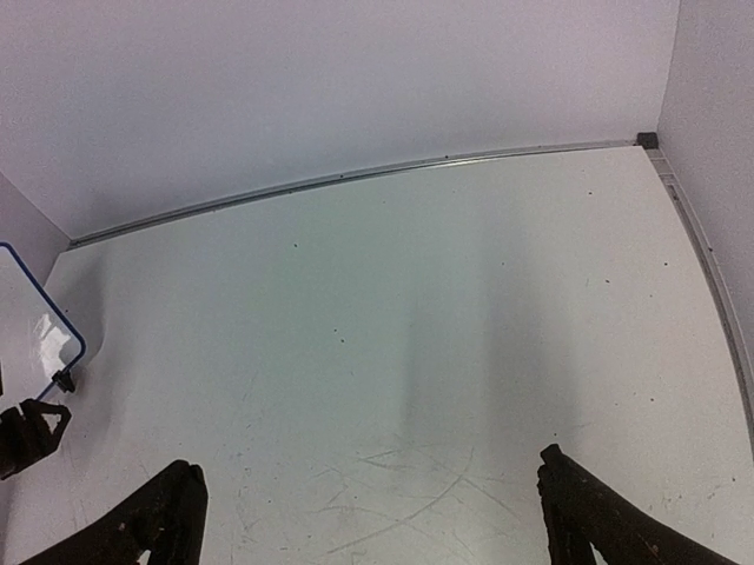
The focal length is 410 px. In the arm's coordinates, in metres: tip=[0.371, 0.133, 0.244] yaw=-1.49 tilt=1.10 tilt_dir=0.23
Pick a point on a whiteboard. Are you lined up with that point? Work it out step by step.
Whiteboard: pixel (368, 352)
Spot straight below the gripper: (457, 515)
Gap right in the picture: about -0.075 m
Gap up in the picture: about 0.163 m
Picture right, in the arm's axes = (cos(yaw), sin(yaw)) = (cos(-1.49), sin(-1.49)) = (0.081, -0.997)
Picture up, in the arm's axes = (-sin(yaw), cos(yaw)) = (0.997, 0.081)
Move = gap right * picture right + gap up * picture up = -0.075 * (0.081, -0.997) + 0.163 * (0.997, 0.081) = (0.156, 0.088) m
Goal = tip + move = (0.371, 0.133) + (0.156, 0.088) = (0.527, 0.221) m
Distance to move = sqrt(0.156^2 + 0.088^2) = 0.179 m
Lined up (within 0.02 m)? 0.179 >= 0.02, so no
